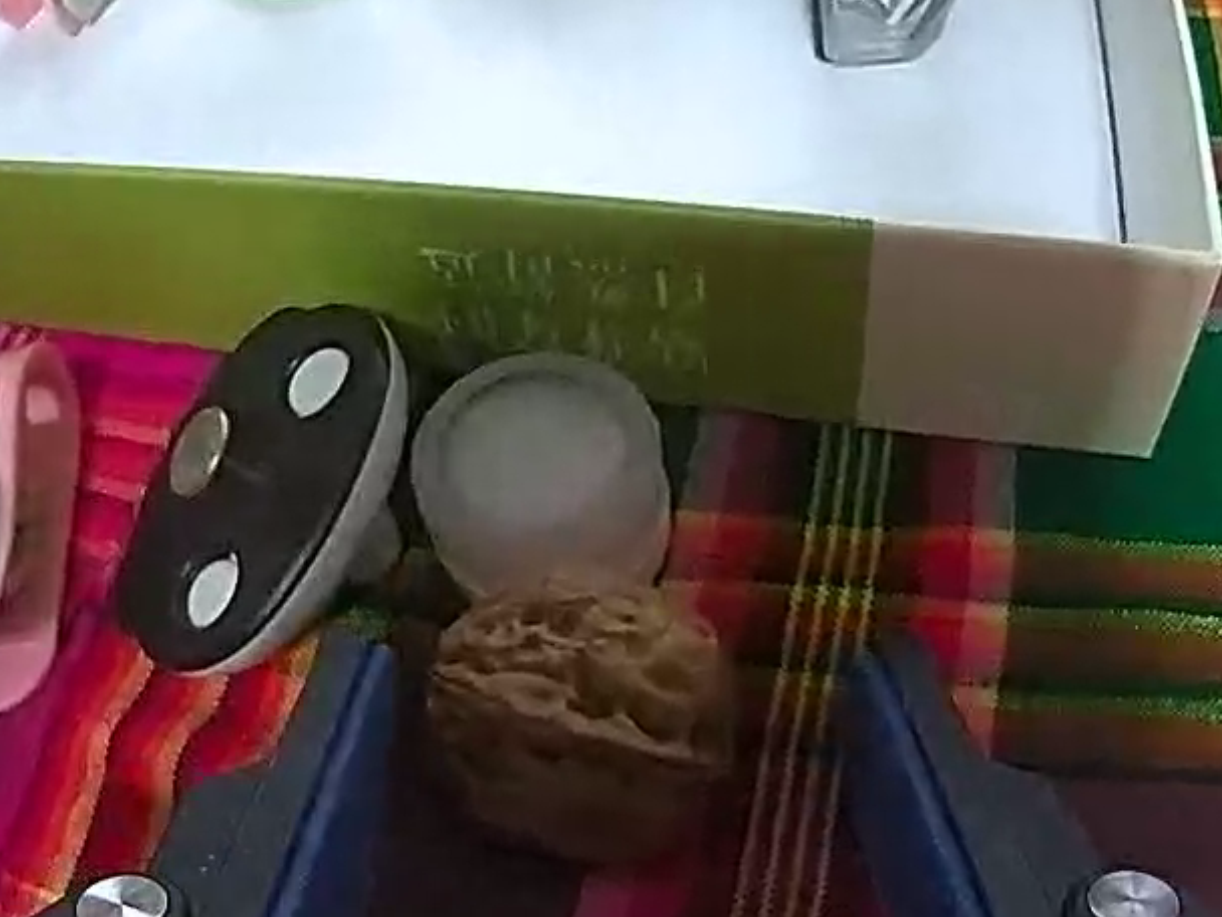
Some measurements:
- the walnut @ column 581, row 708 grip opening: 2.8 cm
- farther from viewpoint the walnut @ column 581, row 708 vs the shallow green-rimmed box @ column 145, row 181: the shallow green-rimmed box
